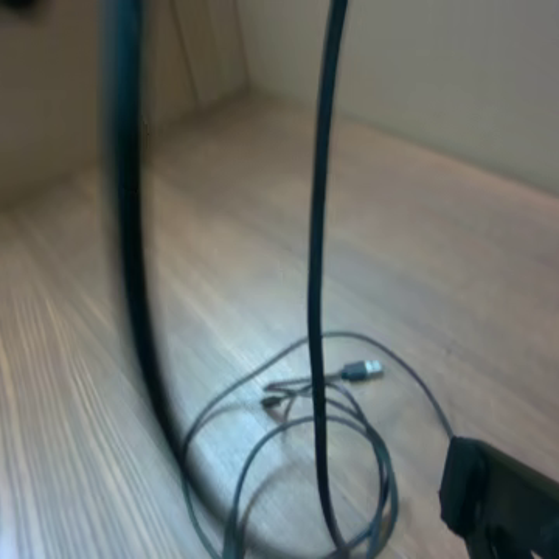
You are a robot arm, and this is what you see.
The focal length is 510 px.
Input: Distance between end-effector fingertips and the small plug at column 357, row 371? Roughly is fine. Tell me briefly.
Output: The small plug at column 357, row 371 is 14 inches away.
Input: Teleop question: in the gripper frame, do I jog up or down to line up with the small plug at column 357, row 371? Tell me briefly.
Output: Go down.
